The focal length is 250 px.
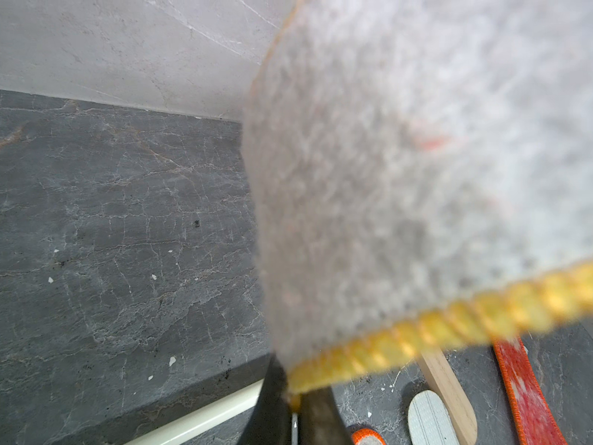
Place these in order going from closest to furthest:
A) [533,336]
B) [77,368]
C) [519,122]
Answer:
[519,122] < [77,368] < [533,336]

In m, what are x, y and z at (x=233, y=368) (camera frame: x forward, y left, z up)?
(0.213, 0.053, -0.114)

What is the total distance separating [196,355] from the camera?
0.685 ft

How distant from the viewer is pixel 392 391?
9.83 inches

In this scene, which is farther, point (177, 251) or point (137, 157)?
point (137, 157)

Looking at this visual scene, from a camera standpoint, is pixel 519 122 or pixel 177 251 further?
pixel 177 251

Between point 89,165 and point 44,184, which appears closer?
point 44,184

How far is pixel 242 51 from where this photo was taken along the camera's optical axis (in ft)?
1.116

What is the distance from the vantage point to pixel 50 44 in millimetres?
272

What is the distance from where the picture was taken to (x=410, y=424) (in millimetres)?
233

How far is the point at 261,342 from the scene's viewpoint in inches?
9.10

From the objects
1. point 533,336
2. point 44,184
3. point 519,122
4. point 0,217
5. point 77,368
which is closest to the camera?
point 519,122

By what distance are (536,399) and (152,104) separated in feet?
1.959

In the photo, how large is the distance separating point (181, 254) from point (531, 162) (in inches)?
10.23

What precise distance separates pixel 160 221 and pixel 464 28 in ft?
0.904

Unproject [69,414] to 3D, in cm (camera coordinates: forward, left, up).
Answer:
(16.8, 14.9, -11.8)

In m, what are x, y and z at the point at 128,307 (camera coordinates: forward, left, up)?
(0.209, 0.140, -0.065)

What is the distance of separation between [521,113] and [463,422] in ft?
1.030

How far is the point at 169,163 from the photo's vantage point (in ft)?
0.978

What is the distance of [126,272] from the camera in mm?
222

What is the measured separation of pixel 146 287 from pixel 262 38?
1.066 feet

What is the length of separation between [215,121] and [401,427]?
0.406 metres

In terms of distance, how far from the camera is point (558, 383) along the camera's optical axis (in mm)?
333
